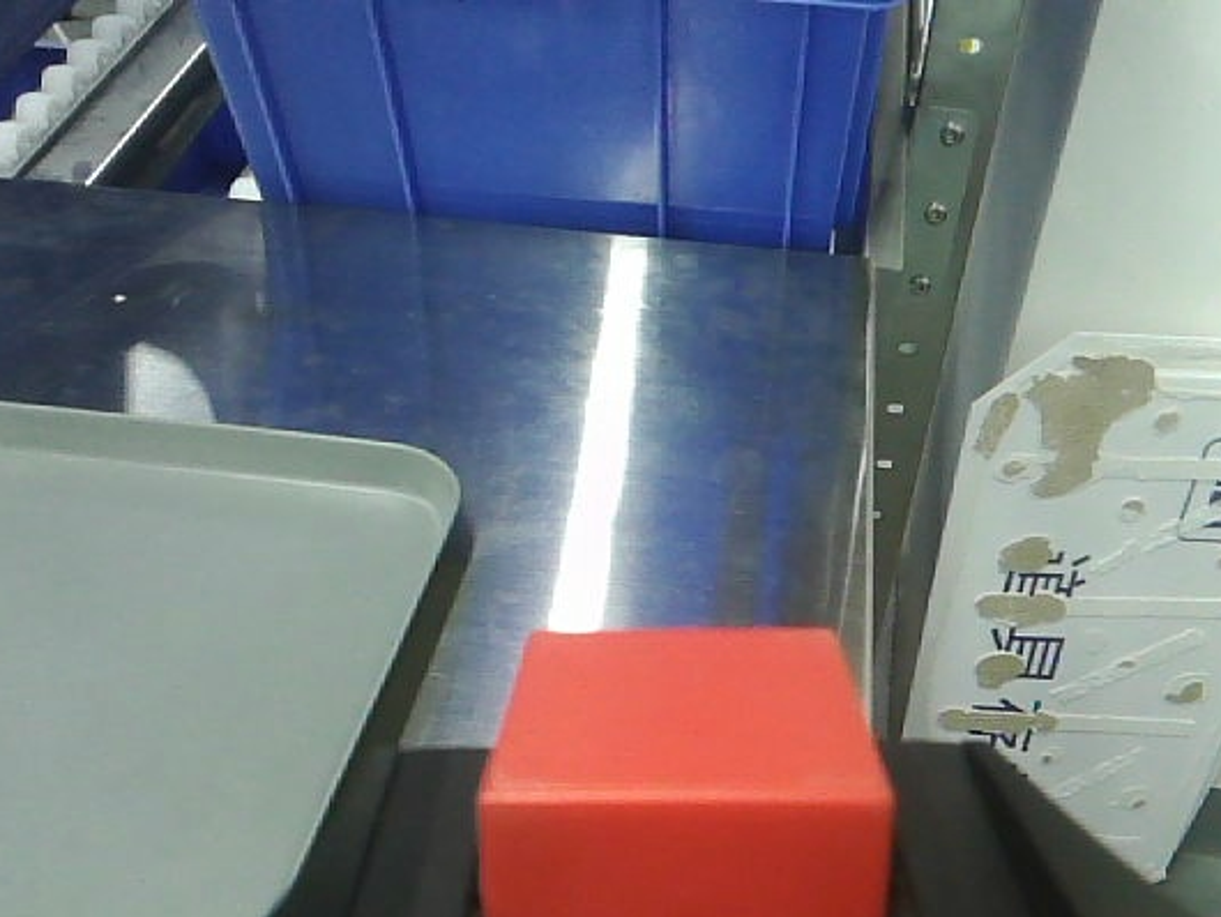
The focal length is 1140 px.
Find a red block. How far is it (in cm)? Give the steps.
Position in the image: (687, 805)
Endpoints: (482, 867), (888, 867)
Size in pixels = 888 - 482 = 406 px
Real size ≈ 3.1 cm
Distance = focal length · real size / size in pixels = 1140 · 3.1 / 406 = 8.7 cm
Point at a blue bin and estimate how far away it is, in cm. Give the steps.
Position in the image: (636, 116)
Endpoints: (240, 124), (869, 124)
Size in pixels = 869 - 240 = 629 px
Real size ≈ 31.6 cm
Distance = focal length · real size / size in pixels = 1140 · 31.6 / 629 = 57.3 cm
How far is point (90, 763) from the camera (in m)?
0.325
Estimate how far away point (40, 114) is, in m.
0.723
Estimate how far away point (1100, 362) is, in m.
0.813
